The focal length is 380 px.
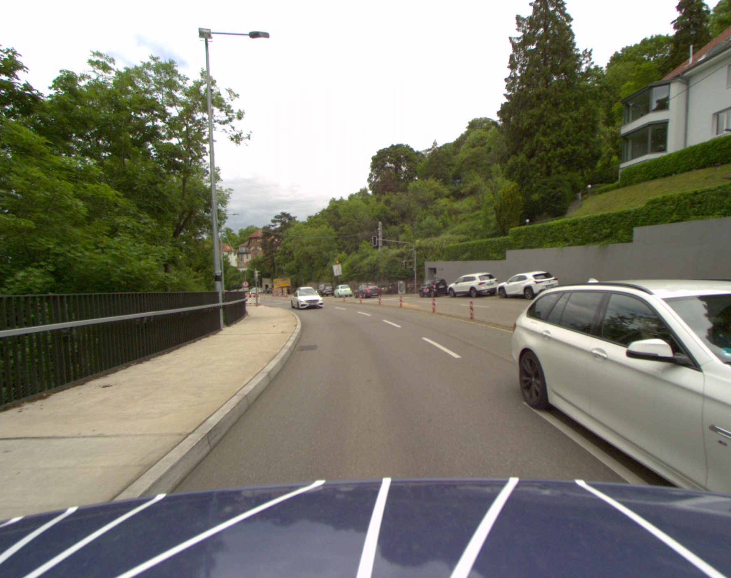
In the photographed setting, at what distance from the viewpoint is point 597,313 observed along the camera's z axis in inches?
143

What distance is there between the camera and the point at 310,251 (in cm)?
6651

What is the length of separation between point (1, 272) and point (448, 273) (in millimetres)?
31051

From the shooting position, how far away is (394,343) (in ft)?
34.5

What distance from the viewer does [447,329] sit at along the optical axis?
40.7 ft

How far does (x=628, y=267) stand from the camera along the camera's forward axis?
56.6ft

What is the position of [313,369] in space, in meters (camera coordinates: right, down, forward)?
(-1.04, 1.66, 7.86)

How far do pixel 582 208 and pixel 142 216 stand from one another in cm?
3007

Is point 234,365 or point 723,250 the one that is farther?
point 723,250

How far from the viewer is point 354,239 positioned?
6932 cm

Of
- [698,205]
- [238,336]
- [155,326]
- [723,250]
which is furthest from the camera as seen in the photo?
[698,205]

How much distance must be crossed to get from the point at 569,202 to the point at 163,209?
3082 cm

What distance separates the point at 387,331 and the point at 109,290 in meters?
7.91

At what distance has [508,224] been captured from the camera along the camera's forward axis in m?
33.4

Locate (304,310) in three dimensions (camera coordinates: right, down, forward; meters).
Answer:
(-4.22, 1.52, 27.07)

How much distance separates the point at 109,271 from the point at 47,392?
497 cm

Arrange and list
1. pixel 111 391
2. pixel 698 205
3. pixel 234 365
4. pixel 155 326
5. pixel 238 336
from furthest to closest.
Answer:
pixel 698 205 → pixel 238 336 → pixel 155 326 → pixel 234 365 → pixel 111 391

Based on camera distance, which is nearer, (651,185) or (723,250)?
(723,250)

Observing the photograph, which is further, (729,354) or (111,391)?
(111,391)

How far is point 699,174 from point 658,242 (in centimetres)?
1000

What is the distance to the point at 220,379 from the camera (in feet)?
21.5

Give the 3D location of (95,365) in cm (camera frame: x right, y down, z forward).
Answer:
(-428, 122, 629)

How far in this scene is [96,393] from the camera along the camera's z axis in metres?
5.86
